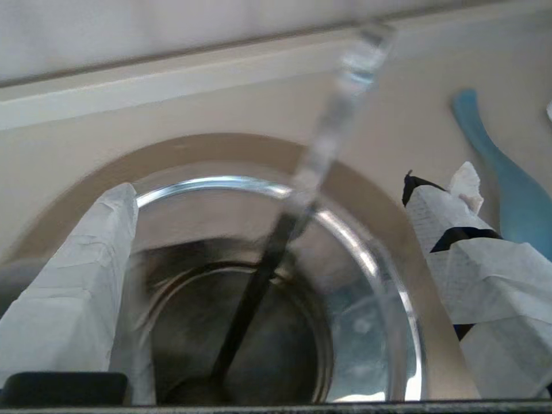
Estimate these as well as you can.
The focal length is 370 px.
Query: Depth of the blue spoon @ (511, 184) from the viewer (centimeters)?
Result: around 28.8 cm
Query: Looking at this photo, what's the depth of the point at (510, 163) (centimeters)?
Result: around 29.3 cm
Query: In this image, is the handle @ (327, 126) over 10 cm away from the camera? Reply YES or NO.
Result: YES
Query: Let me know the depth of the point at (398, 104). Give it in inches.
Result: around 12.1 in
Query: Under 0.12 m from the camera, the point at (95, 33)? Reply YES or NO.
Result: NO
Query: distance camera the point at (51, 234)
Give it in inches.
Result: around 9.5 in
